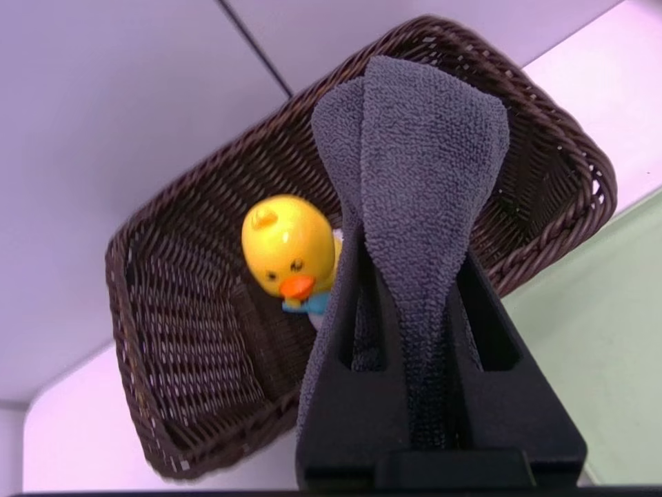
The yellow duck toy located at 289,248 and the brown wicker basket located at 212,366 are 136 millimeters apart.
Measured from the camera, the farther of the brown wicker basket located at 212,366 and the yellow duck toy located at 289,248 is the brown wicker basket.
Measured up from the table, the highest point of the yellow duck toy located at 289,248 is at 137 millimeters.
